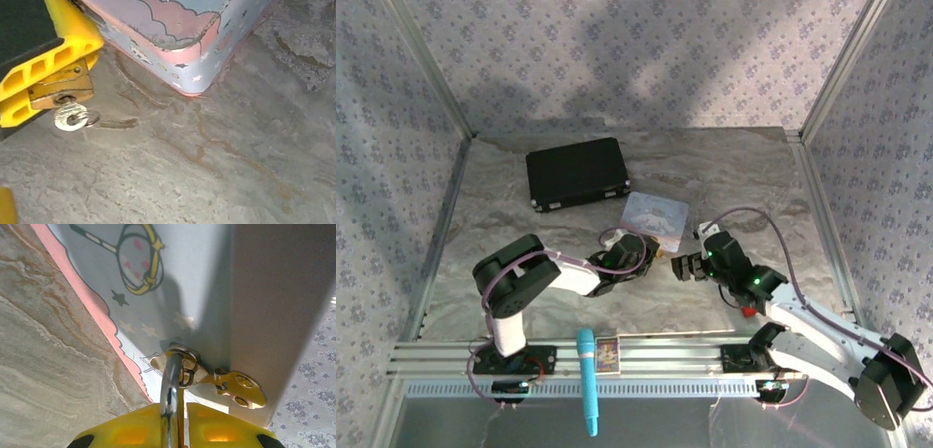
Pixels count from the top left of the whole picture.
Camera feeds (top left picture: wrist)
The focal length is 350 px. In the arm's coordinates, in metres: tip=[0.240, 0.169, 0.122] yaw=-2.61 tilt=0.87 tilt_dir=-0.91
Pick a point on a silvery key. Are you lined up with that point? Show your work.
Silvery key: at (74, 117)
Where the gripper would land, going straight down: (211, 214)
Gap right in the image ≈ -0.059 m
Gap up in the image ≈ 0.043 m
Image right, in the arm's axes = (cos(yaw), sin(yaw)) = (cos(-2.61), sin(-2.61)) = (-0.862, -0.507)
Image up, in the arm's axes = (-sin(yaw), cos(yaw)) = (0.507, -0.862)
Move = gap right × image right + gap up × image up = -0.059 × (-0.862, -0.507) + 0.043 × (0.507, -0.862) = (0.073, -0.007) m
New position = tip + move = (0.240, 0.169) + (0.073, -0.007) = (0.313, 0.162) m
Length of the move = √(0.073² + (-0.007)²) = 0.073 m
Lined up (within 0.02 m)? 0.073 ≥ 0.02, so no
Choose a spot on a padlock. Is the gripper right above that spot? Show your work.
Padlock: at (61, 90)
Where the gripper would land, going straight down: (211, 214)
Gap right in the image ≈ -0.063 m
Gap up in the image ≈ 0.053 m
Image right, in the arm's axes = (cos(yaw), sin(yaw)) = (cos(-2.61), sin(-2.61)) = (-0.862, -0.507)
Image up, in the arm's axes = (-sin(yaw), cos(yaw)) = (0.507, -0.862)
Move = gap right × image right + gap up × image up = -0.063 × (-0.862, -0.507) + 0.053 × (0.507, -0.862) = (0.081, -0.014) m
New position = tip + move = (0.240, 0.169) + (0.081, -0.014) = (0.321, 0.155) m
Length of the move = √(0.081² + (-0.014)²) = 0.082 m
Lined up (within 0.02 m)? 0.082 ≥ 0.02, so no
